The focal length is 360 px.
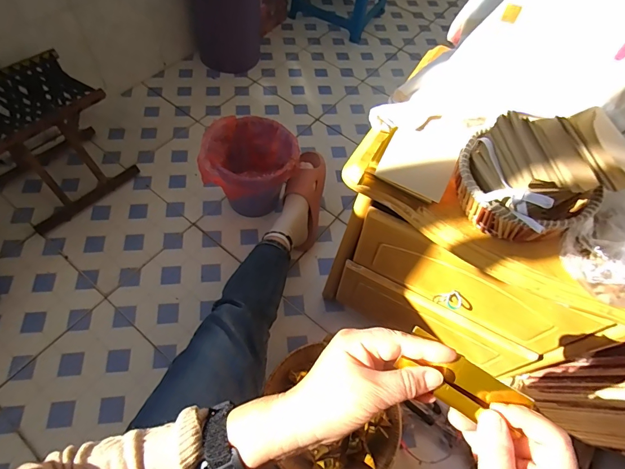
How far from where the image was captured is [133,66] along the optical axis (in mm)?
1316

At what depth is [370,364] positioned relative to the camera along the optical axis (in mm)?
290

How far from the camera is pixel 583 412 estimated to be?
2.199ft

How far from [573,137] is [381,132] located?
0.249 m

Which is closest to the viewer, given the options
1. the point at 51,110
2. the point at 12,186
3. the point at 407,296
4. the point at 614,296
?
the point at 614,296

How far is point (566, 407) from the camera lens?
27.36 inches

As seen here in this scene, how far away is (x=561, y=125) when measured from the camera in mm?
446

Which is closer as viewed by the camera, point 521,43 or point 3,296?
point 521,43

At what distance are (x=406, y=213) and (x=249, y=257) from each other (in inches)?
17.75

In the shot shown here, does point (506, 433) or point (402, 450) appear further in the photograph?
point (402, 450)

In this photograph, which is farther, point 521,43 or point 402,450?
point 402,450

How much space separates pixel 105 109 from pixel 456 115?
1.169 metres

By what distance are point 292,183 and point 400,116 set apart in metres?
0.453

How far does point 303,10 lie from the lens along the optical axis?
171.0 centimetres

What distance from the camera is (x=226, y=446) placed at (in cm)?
27.6

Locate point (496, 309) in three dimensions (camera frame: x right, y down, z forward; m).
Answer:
(0.305, 0.125, 0.632)

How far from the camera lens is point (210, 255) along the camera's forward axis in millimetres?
1017

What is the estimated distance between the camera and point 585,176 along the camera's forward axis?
0.434 m

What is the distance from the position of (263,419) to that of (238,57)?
148.9cm

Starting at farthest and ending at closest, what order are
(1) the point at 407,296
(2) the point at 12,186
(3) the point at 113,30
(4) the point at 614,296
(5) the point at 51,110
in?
(3) the point at 113,30
(2) the point at 12,186
(5) the point at 51,110
(1) the point at 407,296
(4) the point at 614,296

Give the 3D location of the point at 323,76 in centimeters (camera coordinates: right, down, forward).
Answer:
(4.0, -65.6, 152.0)

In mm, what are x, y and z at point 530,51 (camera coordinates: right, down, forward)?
(290, -246, 510)

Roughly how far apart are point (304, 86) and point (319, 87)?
0.200 ft
